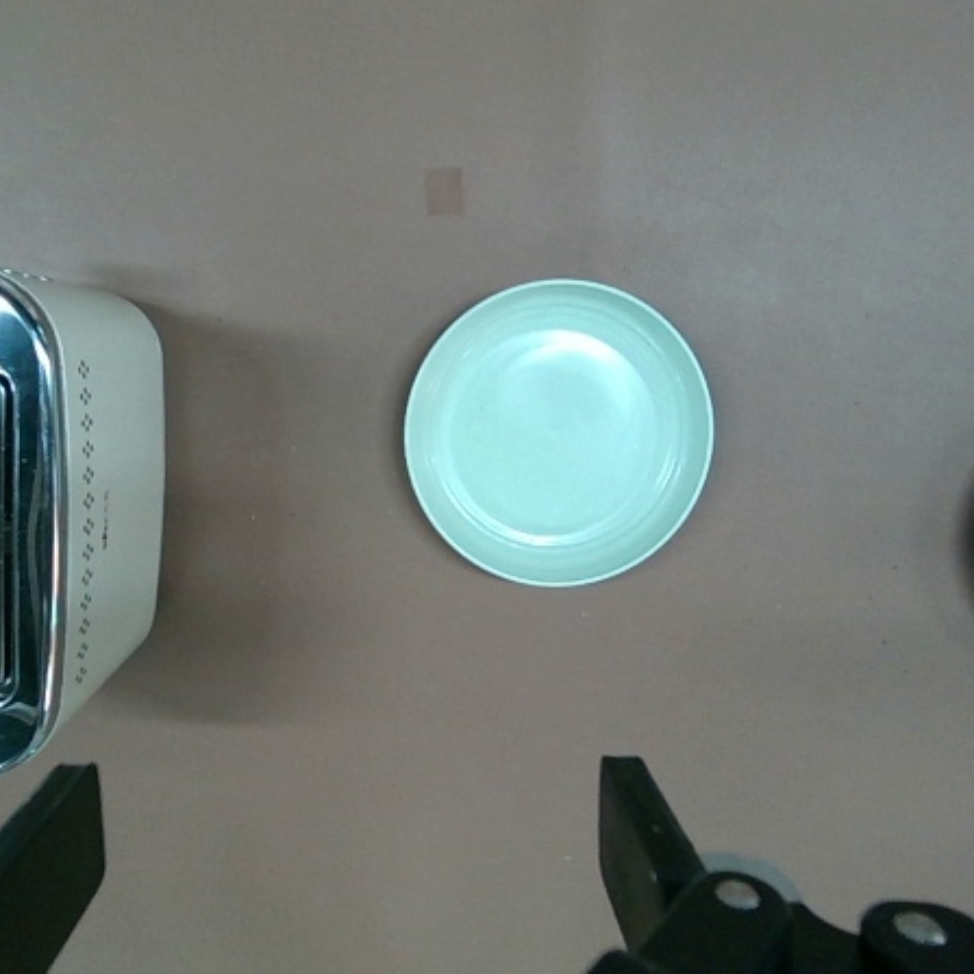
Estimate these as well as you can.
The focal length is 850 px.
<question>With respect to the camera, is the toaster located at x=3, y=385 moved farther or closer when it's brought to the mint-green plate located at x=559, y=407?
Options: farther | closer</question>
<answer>farther</answer>
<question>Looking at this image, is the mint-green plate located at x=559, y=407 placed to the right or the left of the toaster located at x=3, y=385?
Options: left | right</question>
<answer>right</answer>
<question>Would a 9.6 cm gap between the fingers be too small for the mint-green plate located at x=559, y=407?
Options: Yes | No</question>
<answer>Yes</answer>
